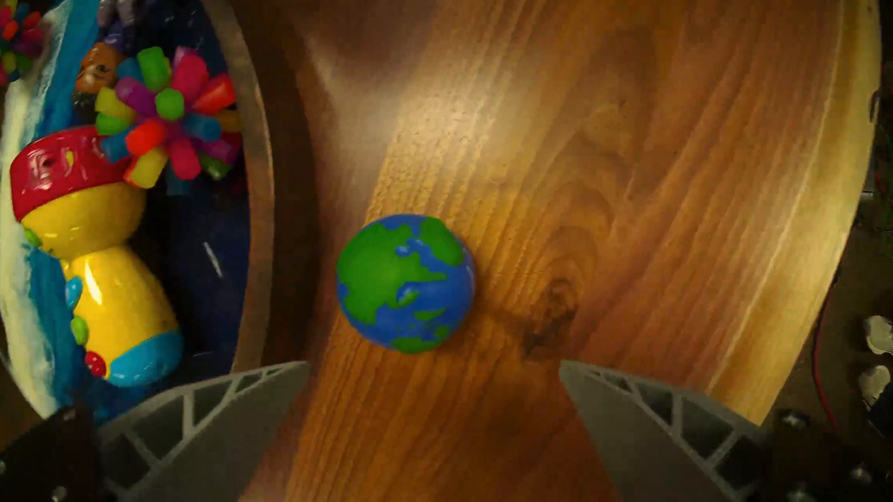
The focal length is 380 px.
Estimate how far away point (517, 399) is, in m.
0.212
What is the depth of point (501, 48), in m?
0.191
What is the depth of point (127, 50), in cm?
19.0
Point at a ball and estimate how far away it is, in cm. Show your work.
Location: (406, 272)
Opposite edges: (358, 233), (453, 332)
Span in the image = sqrt((453 - 358)**2 + (332 - 233)**2) = 137 px
Actual span ~ 5.9 cm
Distance from the camera = focal length * actual span / span in the image = 380 * 5.9 / 137 = 16.4 cm
